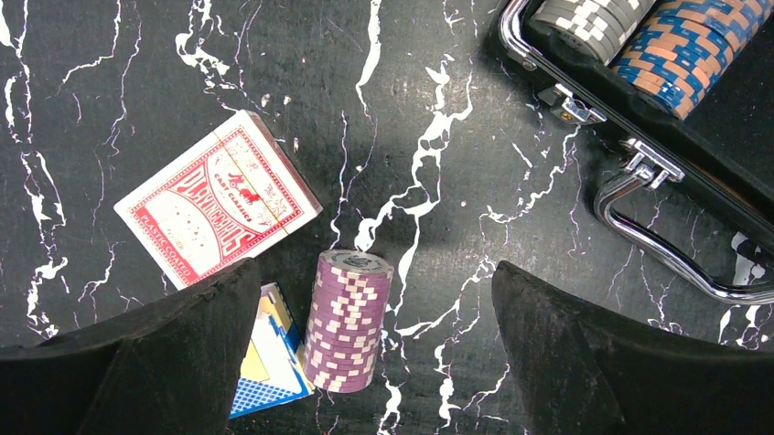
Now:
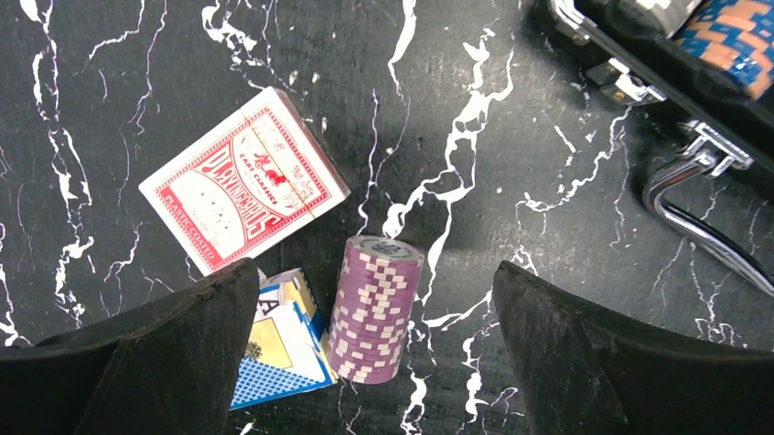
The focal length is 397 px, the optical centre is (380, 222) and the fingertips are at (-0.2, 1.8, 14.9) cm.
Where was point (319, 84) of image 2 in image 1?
[290, 106]
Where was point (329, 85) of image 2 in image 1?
[300, 107]
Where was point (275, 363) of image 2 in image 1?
[252, 376]
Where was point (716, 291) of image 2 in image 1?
[665, 293]
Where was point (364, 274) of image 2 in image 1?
[336, 287]
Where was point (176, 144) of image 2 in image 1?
[151, 165]
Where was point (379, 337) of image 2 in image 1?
[352, 347]
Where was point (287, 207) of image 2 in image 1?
[261, 224]
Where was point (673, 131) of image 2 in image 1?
[618, 147]
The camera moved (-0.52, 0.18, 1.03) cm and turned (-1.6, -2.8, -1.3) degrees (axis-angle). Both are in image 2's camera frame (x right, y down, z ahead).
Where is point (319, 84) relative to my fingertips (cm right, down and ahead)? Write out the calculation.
Same point in image 1: (290, 106)
Lens distortion: small
Without the rotation = (290, 106) rotated by (1.6, 2.8, 1.3) degrees = (312, 93)
Disparity in y = 93 - 84 = 9 px, too small to triangulate
Estimated depth ~ 20.3 cm
Right of the camera = (x - centre x) * depth / focal length = (319 - 380) * 20.3 / 397 = -3.1 cm
Down from the camera = (y - centre y) * depth / focal length = (84 - 222) * 20.3 / 397 = -7.1 cm
Offset = (right, down, depth) - fingertips = (-3.1, -7.1, 20.3) - (-0.2, 1.8, 14.9) = (-2.9, -8.9, 5.4) cm
Between the fingers? no
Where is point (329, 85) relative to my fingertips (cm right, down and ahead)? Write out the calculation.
Same point in image 1: (300, 107)
Lens distortion: small
Without the rotation = (300, 107) rotated by (1.6, 2.8, 1.3) degrees = (322, 94)
Disparity in y = 94 - 85 = 9 px, too small to triangulate
Estimated depth ~ 20.3 cm
Right of the camera = (x - centre x) * depth / focal length = (329 - 380) * 20.3 / 397 = -2.6 cm
Down from the camera = (y - centre y) * depth / focal length = (85 - 222) * 20.3 / 397 = -7.0 cm
Offset = (right, down, depth) - fingertips = (-2.6, -7.0, 20.3) - (-0.2, 1.8, 14.9) = (-2.4, -8.8, 5.4) cm
Between the fingers? no
